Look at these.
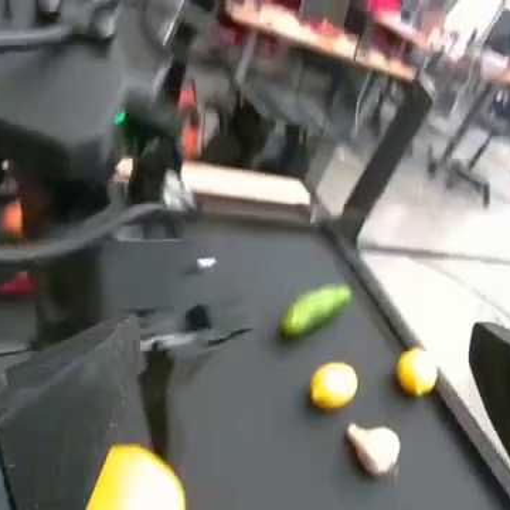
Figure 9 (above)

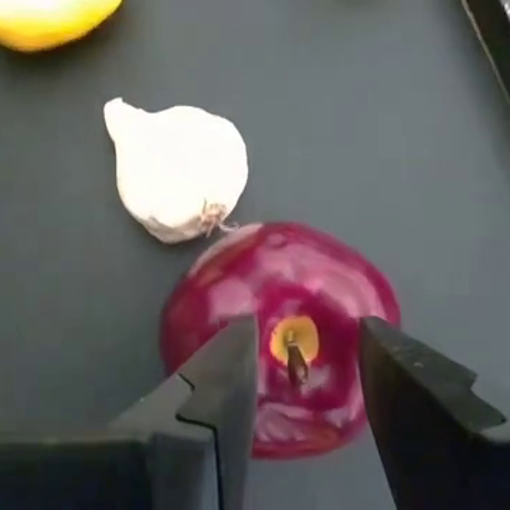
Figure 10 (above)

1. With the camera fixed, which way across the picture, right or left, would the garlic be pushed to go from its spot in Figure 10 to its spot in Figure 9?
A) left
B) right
B
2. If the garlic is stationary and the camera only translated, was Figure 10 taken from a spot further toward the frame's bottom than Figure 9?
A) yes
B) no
A
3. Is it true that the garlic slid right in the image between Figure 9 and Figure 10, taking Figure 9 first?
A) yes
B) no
B
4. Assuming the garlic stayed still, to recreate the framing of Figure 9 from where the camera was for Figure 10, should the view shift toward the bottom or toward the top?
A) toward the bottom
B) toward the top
B
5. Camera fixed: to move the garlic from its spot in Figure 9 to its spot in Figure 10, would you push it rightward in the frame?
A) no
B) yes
A
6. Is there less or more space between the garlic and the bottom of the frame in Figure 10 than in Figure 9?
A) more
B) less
A
